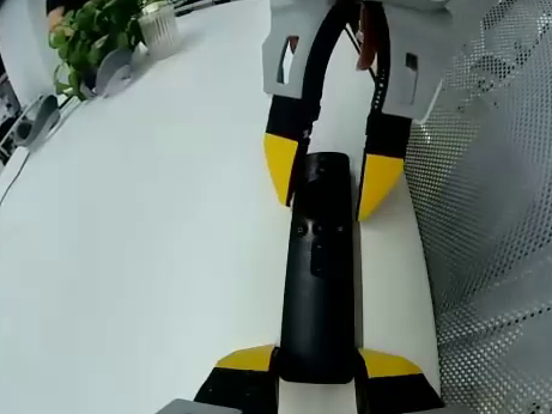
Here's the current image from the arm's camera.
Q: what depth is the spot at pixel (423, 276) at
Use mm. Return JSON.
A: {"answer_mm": 131}
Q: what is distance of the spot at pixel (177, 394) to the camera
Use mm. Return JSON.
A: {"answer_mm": 112}
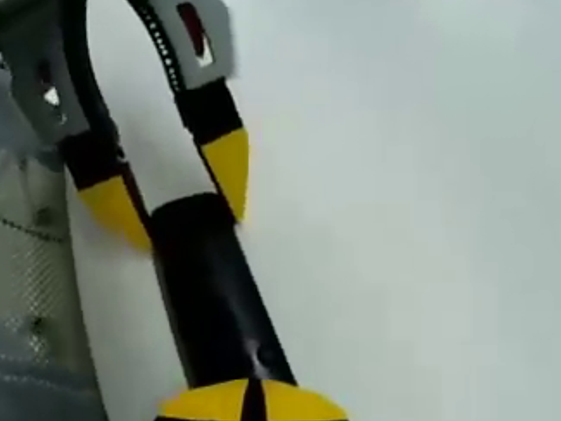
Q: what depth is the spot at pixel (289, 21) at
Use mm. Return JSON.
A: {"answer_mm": 279}
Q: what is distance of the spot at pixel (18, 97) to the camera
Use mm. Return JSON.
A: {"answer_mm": 109}
